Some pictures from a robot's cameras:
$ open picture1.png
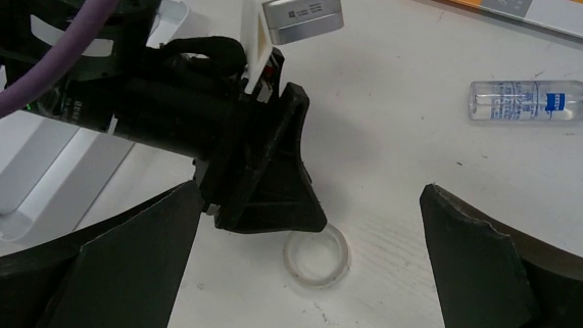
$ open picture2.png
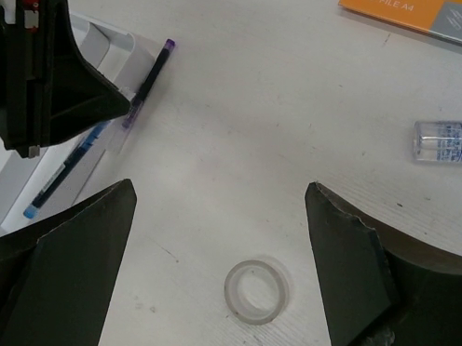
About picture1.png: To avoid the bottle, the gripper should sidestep left.
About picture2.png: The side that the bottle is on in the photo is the right.
